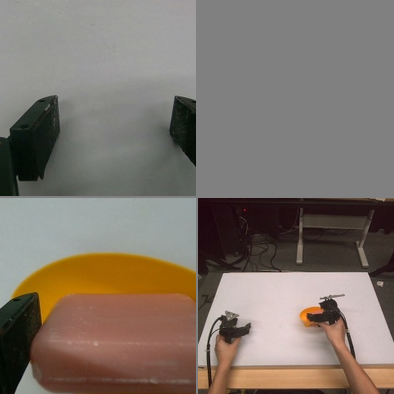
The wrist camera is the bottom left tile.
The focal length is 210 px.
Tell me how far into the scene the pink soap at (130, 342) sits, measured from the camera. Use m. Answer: The depth is 0.068 m.
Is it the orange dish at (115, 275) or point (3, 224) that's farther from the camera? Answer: Point (3, 224) is more distant.
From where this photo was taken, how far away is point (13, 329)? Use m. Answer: Its depth is about 0.073 m.
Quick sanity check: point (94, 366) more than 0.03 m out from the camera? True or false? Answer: true
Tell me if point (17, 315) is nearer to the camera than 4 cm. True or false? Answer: false
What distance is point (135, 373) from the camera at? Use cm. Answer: Roughly 6.5 cm from the viewpoint.
